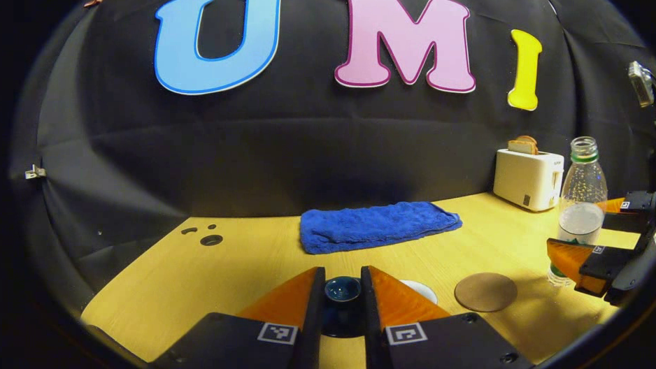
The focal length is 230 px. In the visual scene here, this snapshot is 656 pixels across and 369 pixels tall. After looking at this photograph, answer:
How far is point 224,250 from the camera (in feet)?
1.305

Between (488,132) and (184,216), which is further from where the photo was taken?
(184,216)

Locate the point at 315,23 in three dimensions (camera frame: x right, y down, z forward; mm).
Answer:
(-28, -345, 320)

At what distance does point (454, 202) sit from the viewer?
534 mm

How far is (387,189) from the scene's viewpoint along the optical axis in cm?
51.1

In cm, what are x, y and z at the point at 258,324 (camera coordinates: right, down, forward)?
(-2.9, 6.7, 7.3)

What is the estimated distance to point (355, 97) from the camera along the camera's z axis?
0.400 m

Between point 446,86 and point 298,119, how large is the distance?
1.088ft

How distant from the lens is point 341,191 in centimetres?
50.3

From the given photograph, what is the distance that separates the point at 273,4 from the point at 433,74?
1.210 feet

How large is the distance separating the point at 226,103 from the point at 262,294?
386mm

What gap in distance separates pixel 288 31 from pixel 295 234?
1.549ft

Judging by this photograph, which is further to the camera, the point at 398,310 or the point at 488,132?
the point at 488,132

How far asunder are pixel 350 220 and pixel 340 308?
1.173ft

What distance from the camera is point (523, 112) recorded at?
426mm

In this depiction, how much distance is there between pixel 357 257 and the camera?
37.3 cm

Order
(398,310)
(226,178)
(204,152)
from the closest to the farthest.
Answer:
(398,310), (204,152), (226,178)

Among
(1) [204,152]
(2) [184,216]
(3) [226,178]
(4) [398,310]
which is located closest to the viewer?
(4) [398,310]

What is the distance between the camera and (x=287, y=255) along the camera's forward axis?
390mm

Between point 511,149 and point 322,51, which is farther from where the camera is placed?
point 511,149

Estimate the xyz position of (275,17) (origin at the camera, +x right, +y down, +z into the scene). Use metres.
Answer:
(-0.104, -0.350, 0.299)

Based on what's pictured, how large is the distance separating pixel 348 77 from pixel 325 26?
13.0cm

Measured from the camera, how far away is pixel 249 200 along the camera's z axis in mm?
500
